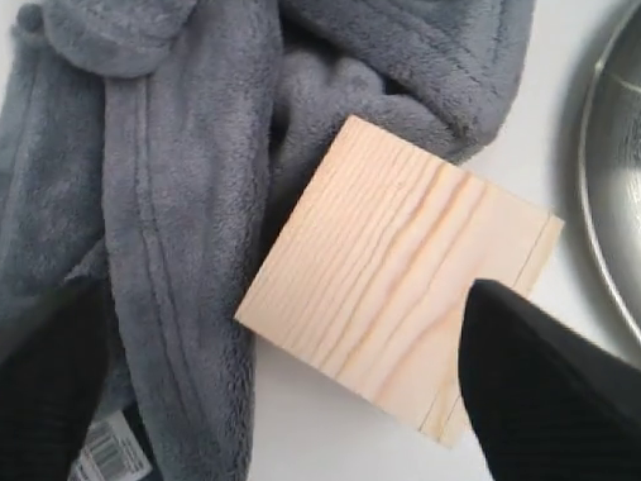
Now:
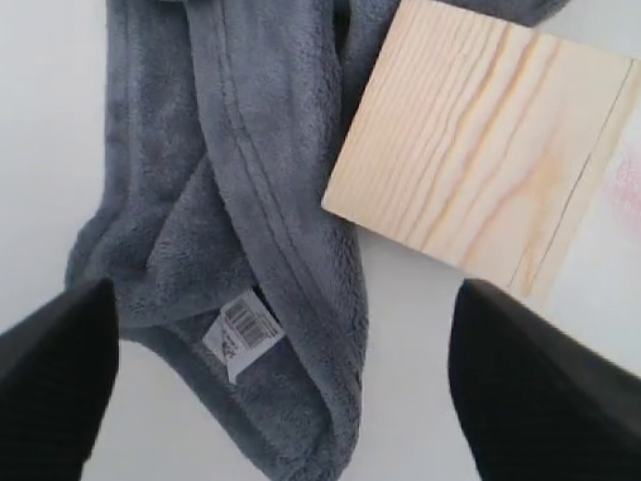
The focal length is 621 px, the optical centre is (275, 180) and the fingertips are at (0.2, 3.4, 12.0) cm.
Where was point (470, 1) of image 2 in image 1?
[405, 135]
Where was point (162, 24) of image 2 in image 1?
[73, 97]
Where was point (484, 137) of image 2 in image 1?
[411, 265]
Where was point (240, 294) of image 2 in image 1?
[108, 415]
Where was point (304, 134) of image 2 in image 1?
[221, 237]
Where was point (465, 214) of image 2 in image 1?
[385, 344]
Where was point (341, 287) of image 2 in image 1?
[230, 416]
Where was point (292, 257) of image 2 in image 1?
[182, 375]
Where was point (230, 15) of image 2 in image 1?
[156, 102]
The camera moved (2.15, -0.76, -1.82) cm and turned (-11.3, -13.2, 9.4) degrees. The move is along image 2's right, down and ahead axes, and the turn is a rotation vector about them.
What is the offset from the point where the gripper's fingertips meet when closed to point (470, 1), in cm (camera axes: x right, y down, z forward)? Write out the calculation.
In image 1: (405, 135)
Lens distortion: small
With the camera's turn undone = (405, 135) rotated by (11.3, 13.2, -9.4) degrees = (552, -37)
Disparity in x = 552 - 470 = 82 px
Pixels from centre = 552 - 275 = 277 px
Depth = (focal length * move right - pixels from centre * move ahead) / disparity = (621 * 2.15 - 277 * (-1.82)) / 82 = (1335.15 - (-504.14)) / 82 = 1839.29 / 82 = 22.4 cm
Right of the camera = (x - centre x) * depth / focal length = (470 - 275) * 22.4 / 621 = 7.0 cm
Down from the camera = (y - centre y) * depth / focal length = (1 - 180) * 22.4 / 621 = -6.5 cm
Offset = (right, down, depth) - fingertips = (7.0, -6.5, 22.4) - (0.2, 3.4, 12.0) = (6.8, -9.9, 10.4) cm
Would the fingertips close on that exact spot? no
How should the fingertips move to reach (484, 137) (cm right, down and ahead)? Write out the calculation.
In image 1: (411, 265)
Lens distortion: small
With the camera's turn undone = (411, 265) rotated by (11.3, 13.2, -9.4) degrees = (574, 106)
Disparity in x = 574 - 484 = 90 px
Pixels from centre = 574 - 275 = 299 px
Depth = (focal length * move right - pixels from centre * move ahead) / disparity = (621 * 2.15 - 299 * (-1.82)) / 90 = (1335.15 - (-544.18)) / 90 = 1879.33 / 90 = 20.9 cm
Right of the camera = (x - centre x) * depth / focal length = (484 - 275) * 20.9 / 621 = 7.0 cm
Down from the camera = (y - centre y) * depth / focal length = (137 - 180) * 20.9 / 621 = -1.4 cm
Offset = (right, down, depth) - fingertips = (7.0, -1.4, 20.9) - (0.2, 3.4, 12.0) = (6.8, -4.8, 8.9) cm
Would the fingertips close on that exact spot? no
